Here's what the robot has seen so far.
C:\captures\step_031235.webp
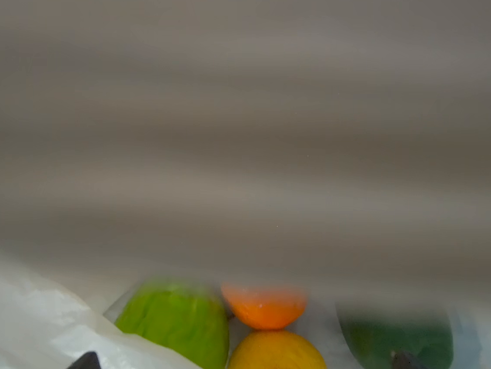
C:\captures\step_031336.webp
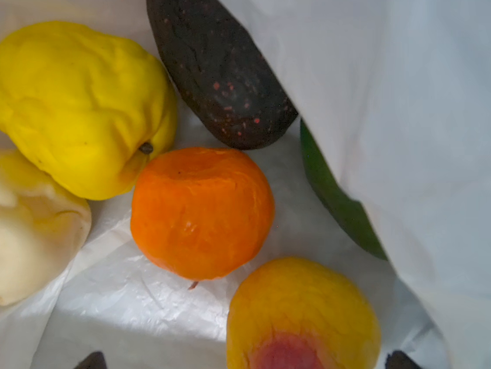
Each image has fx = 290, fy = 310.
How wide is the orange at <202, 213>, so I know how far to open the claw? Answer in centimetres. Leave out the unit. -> 5.9
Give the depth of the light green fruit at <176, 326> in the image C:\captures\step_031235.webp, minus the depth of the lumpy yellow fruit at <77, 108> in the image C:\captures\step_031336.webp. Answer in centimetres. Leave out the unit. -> 9.8
